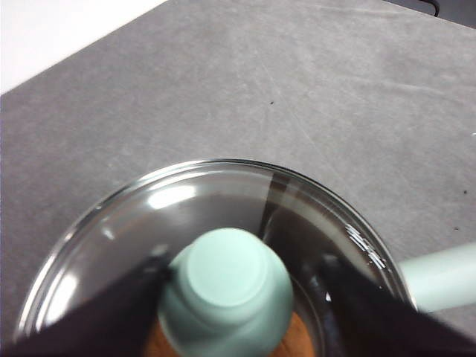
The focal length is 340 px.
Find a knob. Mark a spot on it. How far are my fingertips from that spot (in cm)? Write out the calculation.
Where the fingertips would meet: at (246, 259), depth ≈ 12.3 cm
Knob: at (227, 286), depth ≈ 10.1 cm
Forward = object depth - fingertip depth = 10.1 - 12.3 = -2.2 cm
Right of the fingertips ≈ -0.6 cm
Down from the fingertips ≈ 0.3 cm
Straight-line distance = sqrt(forward^2 + right^2 + down^2) = sqrt((-2.2)^2 + (-0.6)^2 + 0.3^2) = 2.3 cm
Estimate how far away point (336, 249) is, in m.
0.166
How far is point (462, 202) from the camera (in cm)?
35.5
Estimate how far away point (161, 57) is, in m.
0.484
